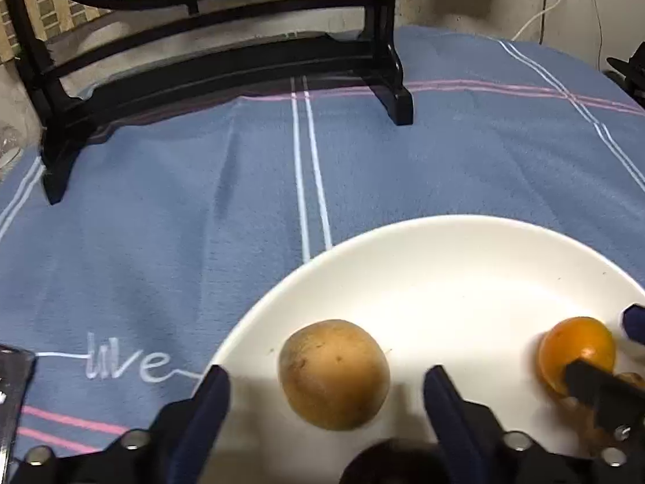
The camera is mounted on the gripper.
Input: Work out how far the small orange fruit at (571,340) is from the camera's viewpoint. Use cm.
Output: 12.3
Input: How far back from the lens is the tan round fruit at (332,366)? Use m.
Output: 0.125
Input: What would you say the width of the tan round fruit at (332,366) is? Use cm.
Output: 4.0
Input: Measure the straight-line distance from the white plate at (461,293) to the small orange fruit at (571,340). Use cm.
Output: 6.0
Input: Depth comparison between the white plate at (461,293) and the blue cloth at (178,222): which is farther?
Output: blue cloth
